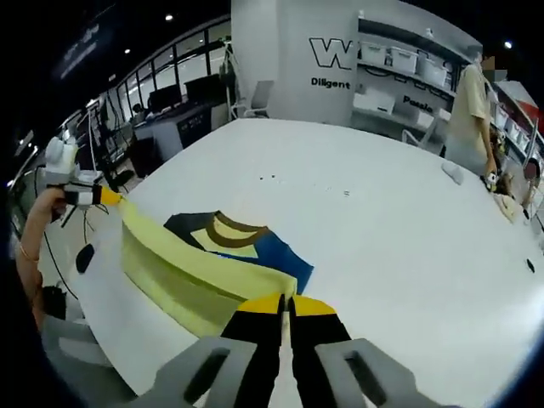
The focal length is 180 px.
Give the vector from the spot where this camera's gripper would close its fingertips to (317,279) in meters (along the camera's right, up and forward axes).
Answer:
(0.047, -0.053, 0.146)

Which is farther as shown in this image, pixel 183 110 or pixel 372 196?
pixel 183 110

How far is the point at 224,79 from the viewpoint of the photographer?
1846 millimetres

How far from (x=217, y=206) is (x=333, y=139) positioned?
54.8cm

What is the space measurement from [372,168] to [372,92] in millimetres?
1700

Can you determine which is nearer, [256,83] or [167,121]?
[167,121]

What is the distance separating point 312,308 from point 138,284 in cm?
33.4

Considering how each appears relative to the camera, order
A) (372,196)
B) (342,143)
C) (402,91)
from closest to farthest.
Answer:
(372,196), (342,143), (402,91)

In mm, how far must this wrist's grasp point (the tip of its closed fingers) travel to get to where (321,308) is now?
41

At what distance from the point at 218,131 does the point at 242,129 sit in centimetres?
14.4

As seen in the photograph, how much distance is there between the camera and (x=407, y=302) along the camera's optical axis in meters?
0.221

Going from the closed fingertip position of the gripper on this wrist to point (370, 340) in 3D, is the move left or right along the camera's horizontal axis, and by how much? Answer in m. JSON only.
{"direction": "right", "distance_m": 0.118}

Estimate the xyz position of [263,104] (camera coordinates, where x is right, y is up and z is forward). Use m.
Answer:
(-0.202, 1.243, 1.778)

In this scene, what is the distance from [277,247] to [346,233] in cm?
13.9

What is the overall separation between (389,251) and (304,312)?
292 millimetres

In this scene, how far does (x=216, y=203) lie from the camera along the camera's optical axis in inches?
16.37

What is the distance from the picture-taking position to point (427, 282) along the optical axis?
23.8 cm

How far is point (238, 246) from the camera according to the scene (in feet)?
1.042

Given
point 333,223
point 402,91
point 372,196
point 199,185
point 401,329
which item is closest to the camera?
point 401,329

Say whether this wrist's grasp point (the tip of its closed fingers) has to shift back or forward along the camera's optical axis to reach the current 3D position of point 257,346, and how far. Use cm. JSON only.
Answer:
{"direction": "back", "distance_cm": 7.0}

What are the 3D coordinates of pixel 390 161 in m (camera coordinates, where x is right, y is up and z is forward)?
(0.409, 0.194, 0.565)

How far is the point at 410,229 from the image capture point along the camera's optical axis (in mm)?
335

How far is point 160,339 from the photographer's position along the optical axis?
0.607 ft

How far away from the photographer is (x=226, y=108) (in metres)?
2.156

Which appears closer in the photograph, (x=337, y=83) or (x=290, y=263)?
(x=290, y=263)

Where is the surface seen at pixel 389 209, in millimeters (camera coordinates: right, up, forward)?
(264, 8, 382)

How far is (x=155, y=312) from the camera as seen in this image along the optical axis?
219mm
